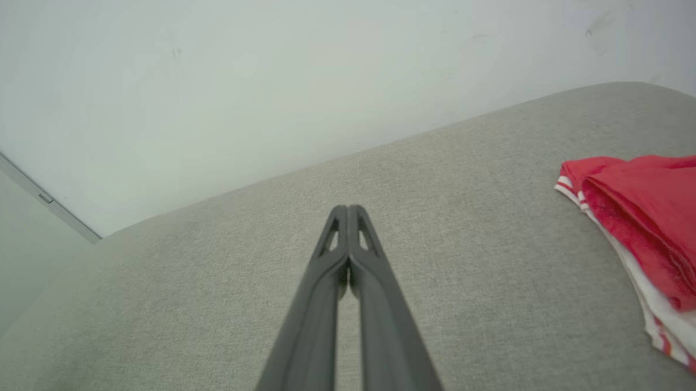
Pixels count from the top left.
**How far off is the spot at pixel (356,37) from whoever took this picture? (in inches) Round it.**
21 inches.

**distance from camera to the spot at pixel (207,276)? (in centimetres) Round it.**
33 centimetres.

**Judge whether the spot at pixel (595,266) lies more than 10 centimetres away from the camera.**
Yep.

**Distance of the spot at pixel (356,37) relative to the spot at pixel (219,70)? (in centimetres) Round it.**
29 centimetres.

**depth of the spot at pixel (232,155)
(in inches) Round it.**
27 inches.

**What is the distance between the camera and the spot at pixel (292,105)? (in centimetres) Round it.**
61 centimetres.

